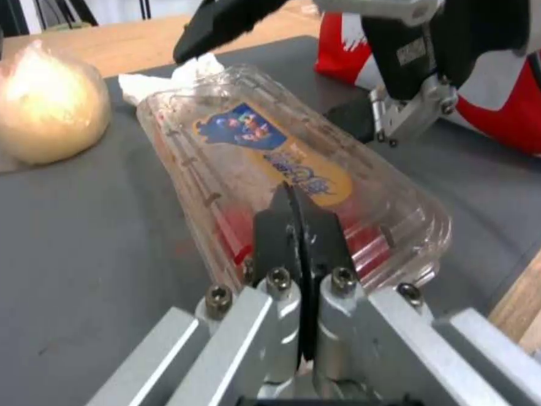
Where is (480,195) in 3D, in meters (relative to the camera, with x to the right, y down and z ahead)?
(0.146, -0.004, 0.210)

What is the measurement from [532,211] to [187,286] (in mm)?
224

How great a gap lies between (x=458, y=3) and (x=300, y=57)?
1.124ft

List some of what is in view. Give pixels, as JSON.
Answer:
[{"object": "lid", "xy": [271, 149]}]

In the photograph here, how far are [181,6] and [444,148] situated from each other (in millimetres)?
2907

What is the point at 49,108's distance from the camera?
0.695ft

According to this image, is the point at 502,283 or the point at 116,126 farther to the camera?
the point at 116,126

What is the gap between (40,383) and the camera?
12.3cm

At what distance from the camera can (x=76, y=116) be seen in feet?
0.74

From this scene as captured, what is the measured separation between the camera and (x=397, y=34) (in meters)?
0.12

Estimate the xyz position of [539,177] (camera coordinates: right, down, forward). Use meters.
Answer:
(0.199, -0.014, 0.224)

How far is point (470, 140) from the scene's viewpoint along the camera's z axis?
26.1 cm

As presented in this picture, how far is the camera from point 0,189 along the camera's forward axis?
0.21m

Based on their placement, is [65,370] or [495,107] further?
[495,107]

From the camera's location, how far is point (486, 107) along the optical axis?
9.86 inches

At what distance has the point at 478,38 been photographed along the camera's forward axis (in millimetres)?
116

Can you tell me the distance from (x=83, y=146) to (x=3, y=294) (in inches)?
4.44
